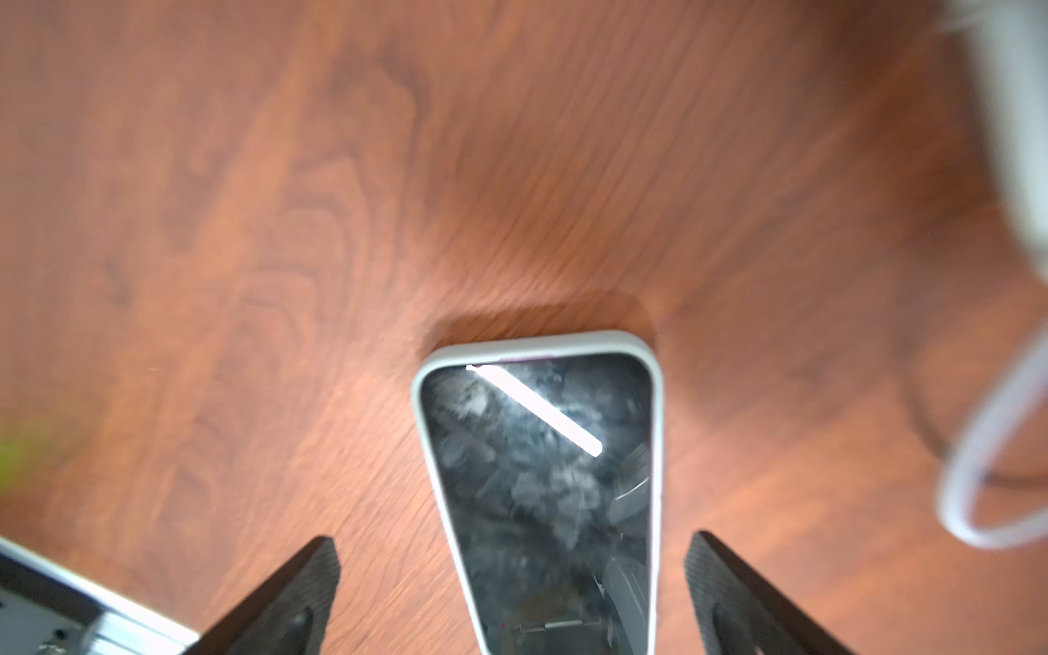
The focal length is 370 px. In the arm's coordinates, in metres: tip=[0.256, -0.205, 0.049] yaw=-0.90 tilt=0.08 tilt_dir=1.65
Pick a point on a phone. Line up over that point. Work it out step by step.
Phone: at (539, 481)
Where the gripper would land: (521, 462)
Gap right in the image ~ 0.006 m
Gap up in the image ~ -0.007 m
Image right, in the arm's axes = (cos(yaw), sin(yaw)) = (cos(-0.90), sin(-0.90)) = (0.622, -0.783)
Image up, in the arm's axes = (-sin(yaw), cos(yaw)) = (0.783, 0.622)
Move = gap right * image right + gap up * image up = 0.006 * (0.622, -0.783) + (-0.007) * (0.783, 0.622) = (-0.002, -0.009) m
New position = tip + move = (0.256, -0.205) + (-0.002, -0.009) = (0.254, -0.214) m
Distance to move = sqrt((-0.002)**2 + (-0.009)**2) = 0.009 m
Lined up before moving (within 0.02 m)? 0.009 < 0.02, so yes
